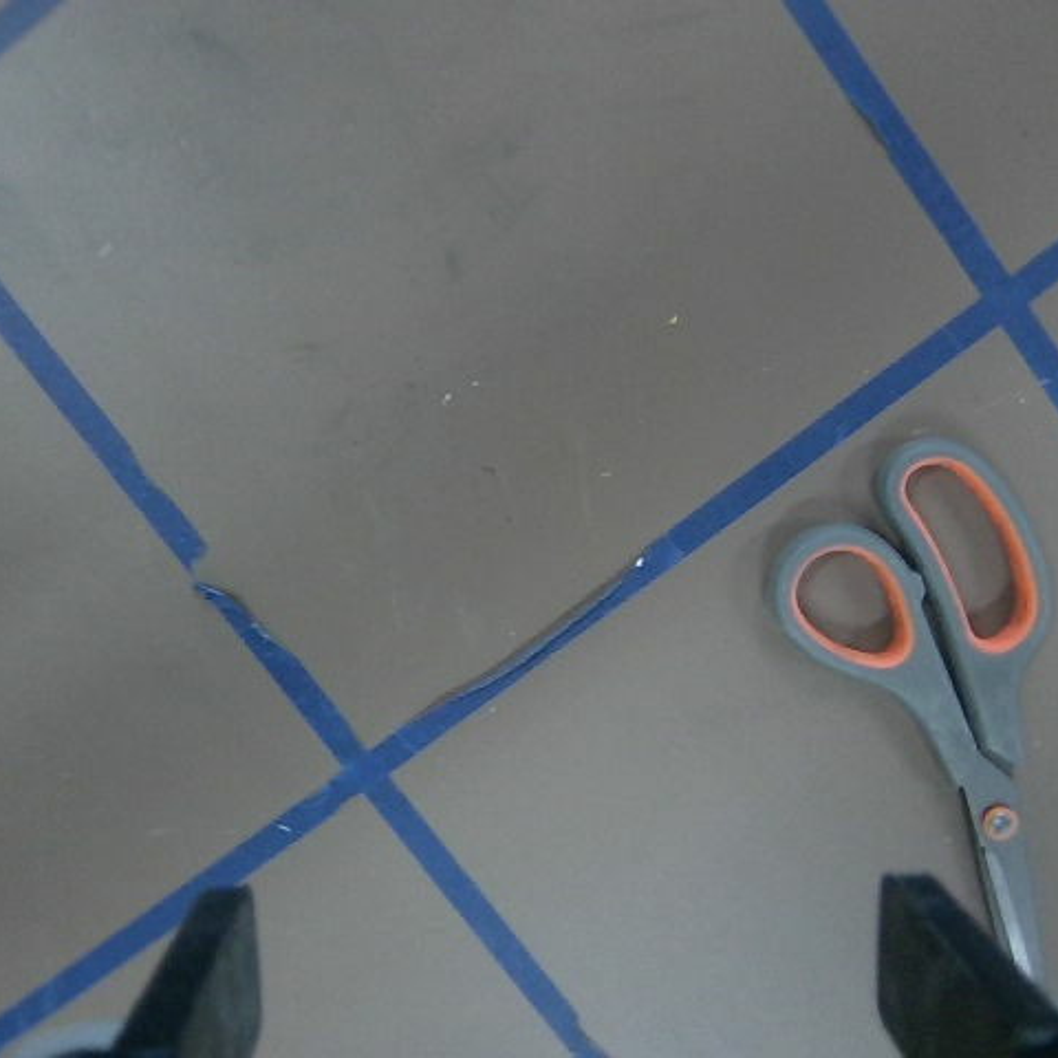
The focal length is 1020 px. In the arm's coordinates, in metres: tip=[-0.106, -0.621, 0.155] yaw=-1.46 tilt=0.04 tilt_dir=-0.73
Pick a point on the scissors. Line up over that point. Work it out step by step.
Scissors: at (953, 673)
Spot straight below the gripper: (513, 680)
Gap right in the picture ≈ 0.134 m
Gap up in the picture ≈ 0.000 m
Picture right, in the arm's axes = (cos(yaw), sin(yaw)) = (cos(-1.46), sin(-1.46)) = (0.111, -0.994)
Picture up, in the arm's axes = (-sin(yaw), cos(yaw)) = (0.994, 0.111)
Move = gap right × picture right + gap up × picture up = 0.134 × (0.111, -0.994) + 0.000 × (0.994, 0.111) = (0.015, -0.133) m
New position = tip + move = (-0.106, -0.621) + (0.015, -0.133) = (-0.091, -0.754) m
Distance to move = √(0.015² + (-0.133)²) = 0.134 m
Lined up already (within 0.02 m)? 0.134 ≥ 0.02, so no
